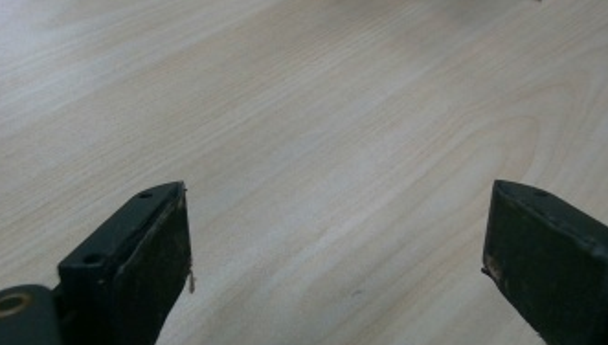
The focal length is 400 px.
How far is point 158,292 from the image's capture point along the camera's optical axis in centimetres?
7.7

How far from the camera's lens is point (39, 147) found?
0.150 m

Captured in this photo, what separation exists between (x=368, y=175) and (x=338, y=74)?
0.053m

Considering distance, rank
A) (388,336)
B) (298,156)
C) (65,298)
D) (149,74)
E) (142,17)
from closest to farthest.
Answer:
(65,298) → (388,336) → (298,156) → (149,74) → (142,17)

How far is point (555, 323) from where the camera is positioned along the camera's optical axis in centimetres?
7.2

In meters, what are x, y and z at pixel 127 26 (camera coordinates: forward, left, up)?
(0.189, 0.084, 0.069)

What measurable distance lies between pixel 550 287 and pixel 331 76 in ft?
0.415

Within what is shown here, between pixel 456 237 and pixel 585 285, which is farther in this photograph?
pixel 456 237

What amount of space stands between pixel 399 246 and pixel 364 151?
0.040 metres

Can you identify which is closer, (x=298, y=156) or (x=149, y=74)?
(x=298, y=156)

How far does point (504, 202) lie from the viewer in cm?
8.6

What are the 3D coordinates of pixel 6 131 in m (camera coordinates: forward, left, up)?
(0.154, 0.115, 0.016)

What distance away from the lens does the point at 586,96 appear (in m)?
0.177

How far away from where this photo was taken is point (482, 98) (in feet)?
0.571

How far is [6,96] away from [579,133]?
0.782 feet

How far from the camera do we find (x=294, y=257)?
13.1 centimetres

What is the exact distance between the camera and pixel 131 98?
0.544 ft

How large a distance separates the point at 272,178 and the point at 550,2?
18.6 centimetres

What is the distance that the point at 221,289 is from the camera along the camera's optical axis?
125 mm

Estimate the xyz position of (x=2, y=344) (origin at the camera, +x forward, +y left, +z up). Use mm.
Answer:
(52, 39, -22)

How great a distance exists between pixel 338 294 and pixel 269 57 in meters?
0.110

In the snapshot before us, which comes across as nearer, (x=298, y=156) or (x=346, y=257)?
(x=346, y=257)

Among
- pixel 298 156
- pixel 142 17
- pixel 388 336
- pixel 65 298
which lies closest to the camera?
pixel 65 298
